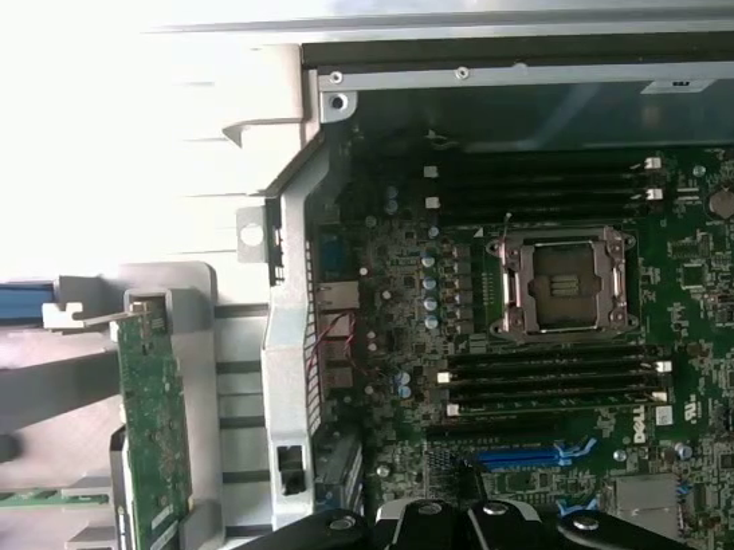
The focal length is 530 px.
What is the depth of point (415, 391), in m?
0.361
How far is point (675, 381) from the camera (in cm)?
36.7
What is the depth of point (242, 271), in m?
0.375
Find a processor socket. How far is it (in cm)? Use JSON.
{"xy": [565, 274], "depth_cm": 36.0}
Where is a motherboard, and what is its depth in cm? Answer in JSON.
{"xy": [541, 321], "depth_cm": 36.0}
